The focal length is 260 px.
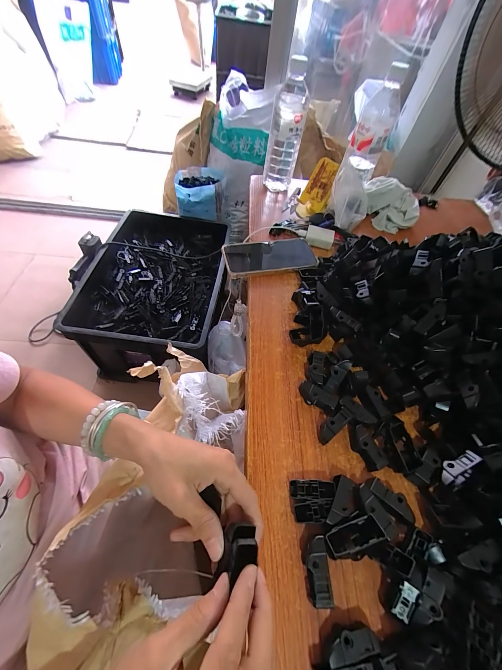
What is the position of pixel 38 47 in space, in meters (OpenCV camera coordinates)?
(-1.433, -1.916, 1.790)

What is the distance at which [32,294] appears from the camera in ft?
3.67

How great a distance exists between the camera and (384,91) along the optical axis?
0.46 metres

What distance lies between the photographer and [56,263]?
1206 mm

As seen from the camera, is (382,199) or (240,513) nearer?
(240,513)

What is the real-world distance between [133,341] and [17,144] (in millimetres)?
1863

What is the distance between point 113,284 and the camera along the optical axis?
84.4cm

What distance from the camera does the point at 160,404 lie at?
35.3cm

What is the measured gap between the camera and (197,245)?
39.85 inches

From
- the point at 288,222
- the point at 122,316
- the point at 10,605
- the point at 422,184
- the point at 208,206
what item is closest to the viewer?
the point at 10,605

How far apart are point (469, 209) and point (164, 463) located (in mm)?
820

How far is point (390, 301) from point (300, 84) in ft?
1.35

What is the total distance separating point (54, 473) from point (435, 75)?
176.2 cm

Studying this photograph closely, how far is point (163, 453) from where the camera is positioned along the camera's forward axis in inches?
8.14

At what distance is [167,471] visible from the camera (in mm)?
198

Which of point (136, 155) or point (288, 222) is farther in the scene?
point (136, 155)

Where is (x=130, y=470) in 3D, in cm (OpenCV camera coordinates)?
(-13.0, 14.7, 26.6)

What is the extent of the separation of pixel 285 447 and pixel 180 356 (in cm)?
20.4

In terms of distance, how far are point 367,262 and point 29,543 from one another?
0.55 meters

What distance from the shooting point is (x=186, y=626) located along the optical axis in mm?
149

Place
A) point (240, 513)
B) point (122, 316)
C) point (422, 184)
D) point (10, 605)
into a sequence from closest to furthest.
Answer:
point (240, 513)
point (10, 605)
point (122, 316)
point (422, 184)

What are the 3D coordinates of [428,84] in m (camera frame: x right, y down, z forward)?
(0.788, -1.106, 1.221)

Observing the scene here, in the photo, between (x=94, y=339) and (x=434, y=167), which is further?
(x=434, y=167)
